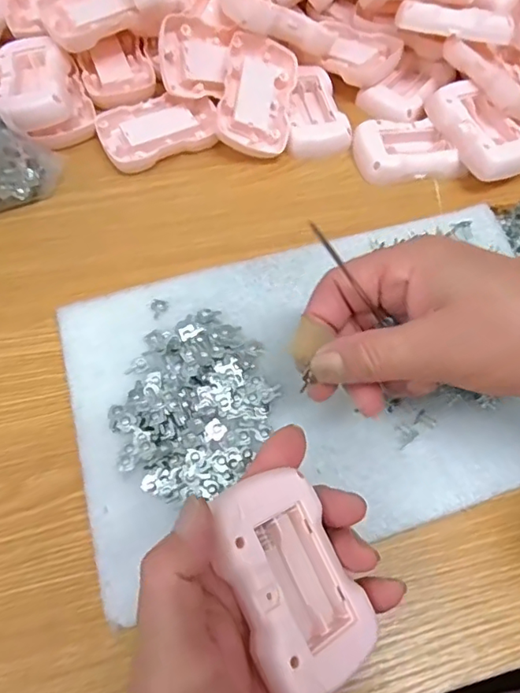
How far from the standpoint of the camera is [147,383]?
1.006ft

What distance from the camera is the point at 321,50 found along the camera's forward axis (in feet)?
1.393

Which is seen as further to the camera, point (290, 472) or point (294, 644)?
point (290, 472)

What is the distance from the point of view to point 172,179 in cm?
39.3

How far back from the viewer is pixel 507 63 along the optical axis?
0.434 meters

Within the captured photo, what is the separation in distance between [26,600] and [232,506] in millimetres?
135

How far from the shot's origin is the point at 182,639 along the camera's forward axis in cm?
18.1

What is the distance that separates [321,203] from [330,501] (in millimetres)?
229

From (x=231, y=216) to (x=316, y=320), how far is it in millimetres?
156

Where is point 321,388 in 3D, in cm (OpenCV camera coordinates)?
(3.0, 2.0, 25.9)

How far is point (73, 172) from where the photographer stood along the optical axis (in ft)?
1.290

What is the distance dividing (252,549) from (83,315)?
185 mm

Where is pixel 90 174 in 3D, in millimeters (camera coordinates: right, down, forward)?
(-125, -127, 393)

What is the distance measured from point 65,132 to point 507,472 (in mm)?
378

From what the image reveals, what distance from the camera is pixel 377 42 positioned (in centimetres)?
43.8

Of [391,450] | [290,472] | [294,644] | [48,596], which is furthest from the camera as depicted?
[391,450]

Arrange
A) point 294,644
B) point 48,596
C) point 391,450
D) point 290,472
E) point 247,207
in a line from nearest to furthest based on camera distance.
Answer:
point 294,644 < point 290,472 < point 48,596 < point 391,450 < point 247,207

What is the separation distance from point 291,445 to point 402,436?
0.079m

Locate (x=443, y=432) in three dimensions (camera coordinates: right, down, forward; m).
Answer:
(0.105, 0.050, 0.306)

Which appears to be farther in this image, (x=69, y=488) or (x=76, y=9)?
(x=76, y=9)

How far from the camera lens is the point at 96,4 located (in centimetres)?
40.6

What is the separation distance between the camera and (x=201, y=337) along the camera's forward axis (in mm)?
323

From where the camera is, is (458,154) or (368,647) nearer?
(368,647)
